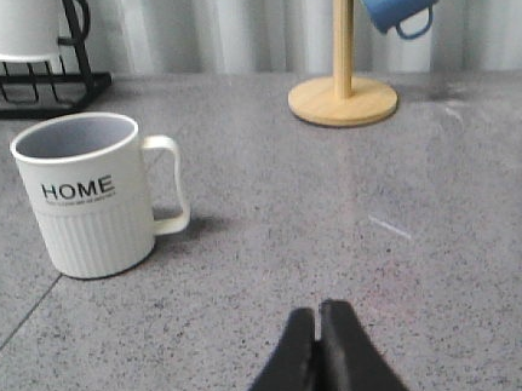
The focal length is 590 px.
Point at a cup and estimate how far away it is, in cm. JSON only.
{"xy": [80, 160], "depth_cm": 38.0}
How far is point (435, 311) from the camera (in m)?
0.38
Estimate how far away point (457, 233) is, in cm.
45.6
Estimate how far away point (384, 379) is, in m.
0.09
